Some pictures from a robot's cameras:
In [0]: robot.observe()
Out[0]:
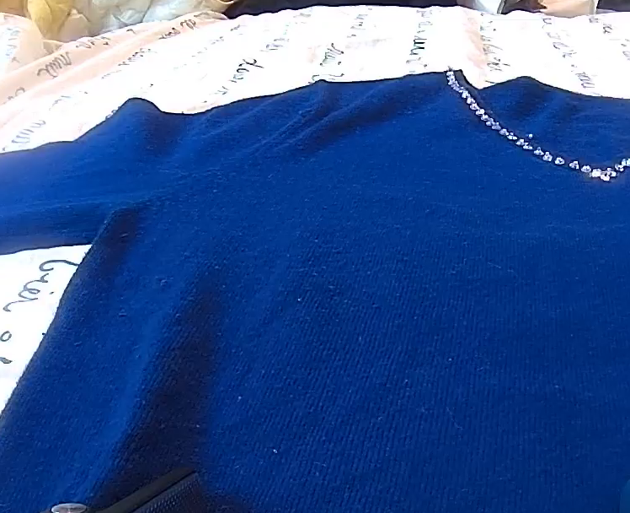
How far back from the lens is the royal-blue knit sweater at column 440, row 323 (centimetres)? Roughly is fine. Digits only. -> 19
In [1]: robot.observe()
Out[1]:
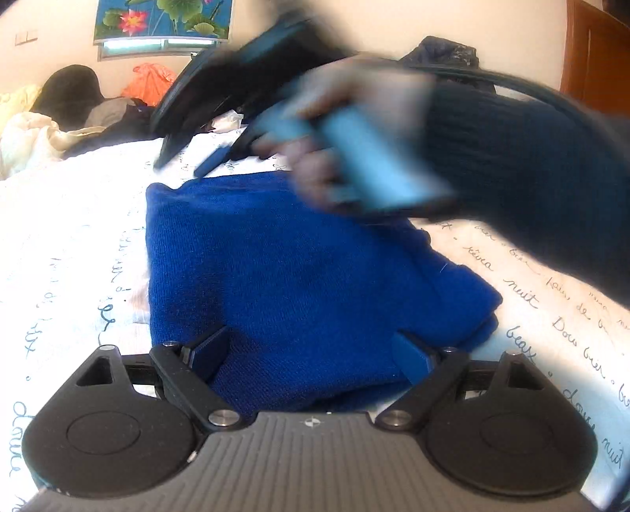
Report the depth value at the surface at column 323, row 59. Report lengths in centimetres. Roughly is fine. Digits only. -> 15
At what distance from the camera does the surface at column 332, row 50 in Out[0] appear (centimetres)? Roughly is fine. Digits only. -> 50
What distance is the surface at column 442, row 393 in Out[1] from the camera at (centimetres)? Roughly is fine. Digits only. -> 7
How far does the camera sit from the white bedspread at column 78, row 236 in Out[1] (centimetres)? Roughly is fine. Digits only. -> 22
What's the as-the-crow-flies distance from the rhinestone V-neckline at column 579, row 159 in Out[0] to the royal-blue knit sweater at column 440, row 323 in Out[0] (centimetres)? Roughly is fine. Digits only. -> 16
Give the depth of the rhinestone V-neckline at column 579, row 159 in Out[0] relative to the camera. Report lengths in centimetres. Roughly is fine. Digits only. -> 30
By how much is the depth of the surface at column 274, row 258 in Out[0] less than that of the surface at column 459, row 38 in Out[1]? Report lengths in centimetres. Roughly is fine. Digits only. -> 116
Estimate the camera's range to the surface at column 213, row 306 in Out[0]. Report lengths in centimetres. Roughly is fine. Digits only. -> 21
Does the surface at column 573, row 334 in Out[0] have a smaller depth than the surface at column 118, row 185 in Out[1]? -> yes
